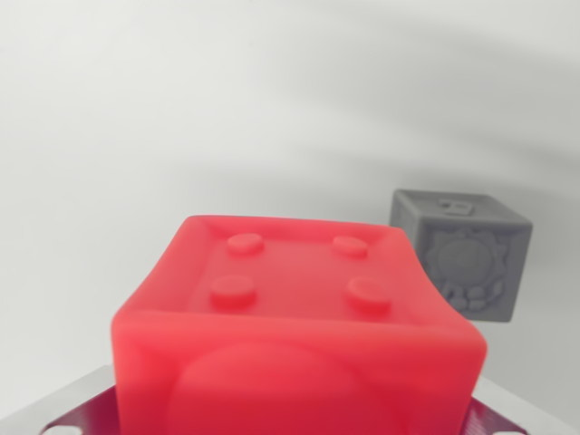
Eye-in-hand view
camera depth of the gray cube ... 22.2 centimetres
